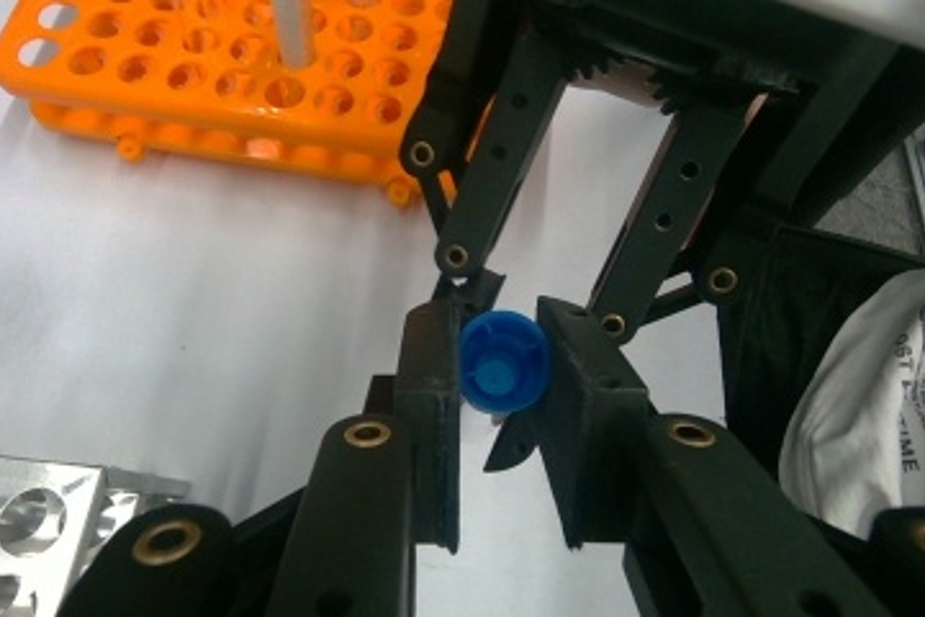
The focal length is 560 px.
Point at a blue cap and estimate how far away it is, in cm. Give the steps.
Pixel: (504, 363)
Opposite edges: (504, 312), (504, 415)
Apparent size = 415 − 312 = 103 px
Physical size ≈ 1.8 cm
Depth = focal length × physical size ÷ apparent size = 560 × 1.8 ÷ 103 = 9.8 cm
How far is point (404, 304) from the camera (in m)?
0.272
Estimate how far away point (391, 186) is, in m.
0.274
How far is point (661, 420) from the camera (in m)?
0.075
